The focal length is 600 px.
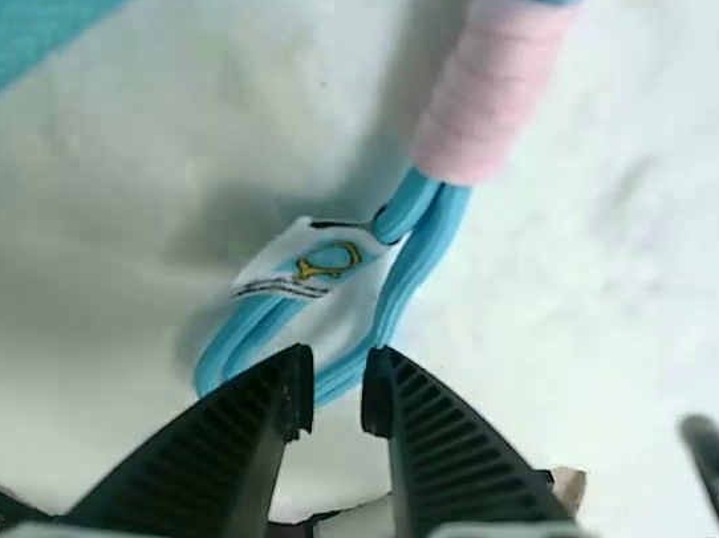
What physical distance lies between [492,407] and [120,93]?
0.151 metres

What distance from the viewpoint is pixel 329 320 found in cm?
15.4

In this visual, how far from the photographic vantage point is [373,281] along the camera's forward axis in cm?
14.5

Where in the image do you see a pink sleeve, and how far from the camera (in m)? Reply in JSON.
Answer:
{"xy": [494, 85], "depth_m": 0.101}

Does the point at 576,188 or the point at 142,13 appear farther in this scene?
the point at 576,188

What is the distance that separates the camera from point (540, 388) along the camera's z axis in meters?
0.194

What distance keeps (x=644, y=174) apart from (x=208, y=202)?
0.296 ft

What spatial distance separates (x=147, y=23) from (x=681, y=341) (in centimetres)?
17.0

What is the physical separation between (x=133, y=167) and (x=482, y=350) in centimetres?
10.8

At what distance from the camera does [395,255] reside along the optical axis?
140 mm

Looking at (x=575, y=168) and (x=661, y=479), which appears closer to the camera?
(x=575, y=168)

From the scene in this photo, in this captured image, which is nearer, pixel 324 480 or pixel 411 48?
pixel 411 48

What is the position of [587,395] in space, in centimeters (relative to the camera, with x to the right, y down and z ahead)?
(7.6, 4.3, 20.2)

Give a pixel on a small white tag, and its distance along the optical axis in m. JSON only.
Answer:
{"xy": [309, 268], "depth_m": 0.130}

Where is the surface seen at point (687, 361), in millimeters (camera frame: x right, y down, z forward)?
(105, 30, 194)

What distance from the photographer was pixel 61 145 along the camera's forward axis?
0.103 metres

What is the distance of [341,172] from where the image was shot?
0.117 metres

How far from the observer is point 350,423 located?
195 millimetres

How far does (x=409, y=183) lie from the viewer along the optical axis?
0.387 ft
